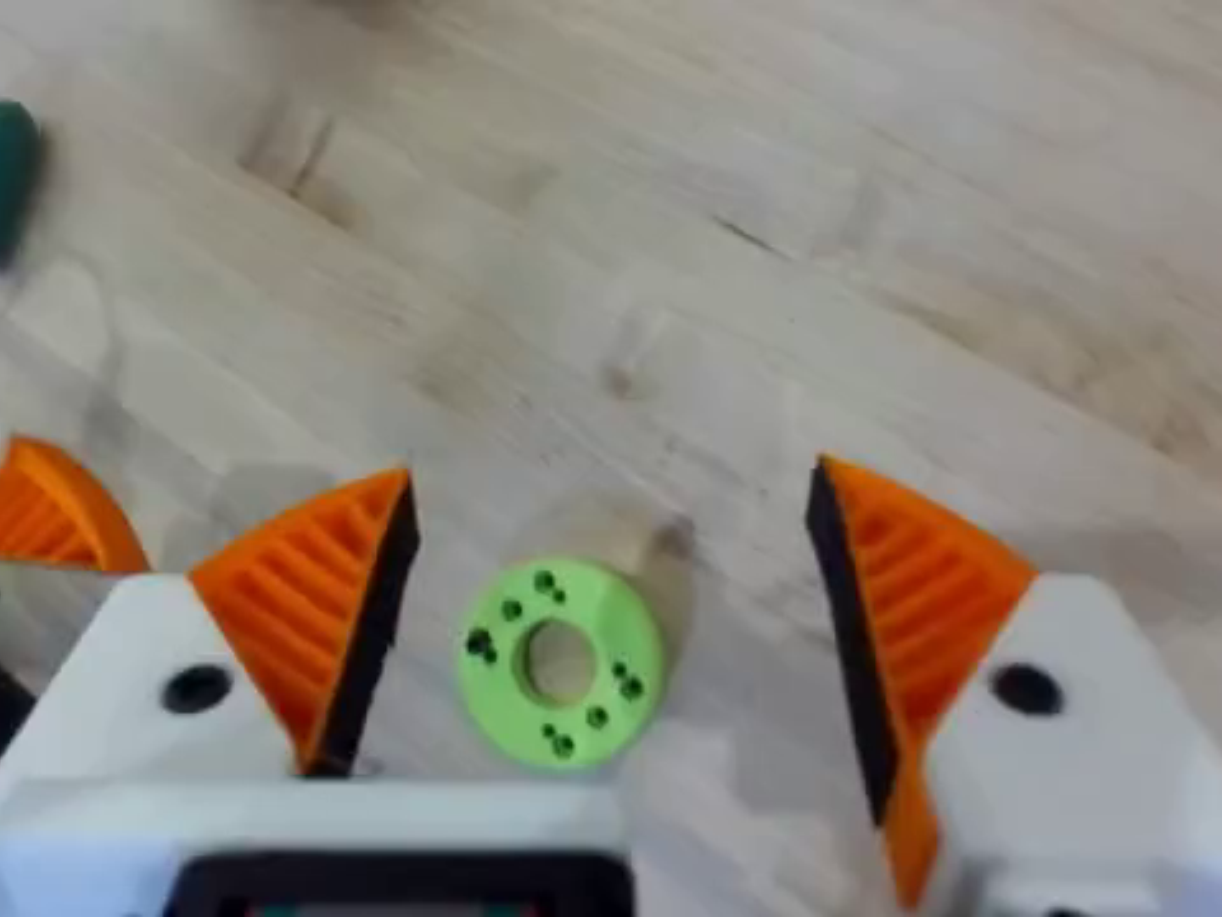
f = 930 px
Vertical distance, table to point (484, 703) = 2.0 centimetres
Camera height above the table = 40.2 centimetres
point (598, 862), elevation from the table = 31.5 centimetres
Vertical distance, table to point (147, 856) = 32.3 centimetres
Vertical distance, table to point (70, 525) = 16.9 centimetres
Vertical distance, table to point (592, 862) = 31.5 centimetres
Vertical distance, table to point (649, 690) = 1.9 centimetres
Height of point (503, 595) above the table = 2.0 centimetres
